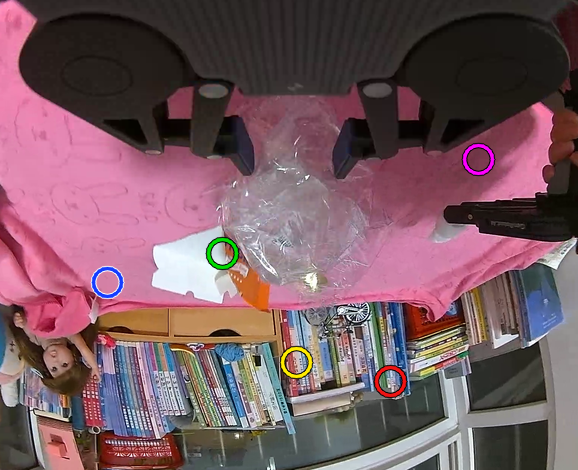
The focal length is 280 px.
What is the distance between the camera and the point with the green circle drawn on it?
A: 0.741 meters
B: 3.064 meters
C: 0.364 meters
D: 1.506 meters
C
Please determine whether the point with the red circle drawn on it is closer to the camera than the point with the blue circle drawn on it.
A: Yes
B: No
B
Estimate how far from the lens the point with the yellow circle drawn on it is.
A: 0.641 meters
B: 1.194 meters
A
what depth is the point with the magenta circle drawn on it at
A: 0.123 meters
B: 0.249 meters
B
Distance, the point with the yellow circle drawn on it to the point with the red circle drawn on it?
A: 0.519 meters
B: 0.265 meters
B
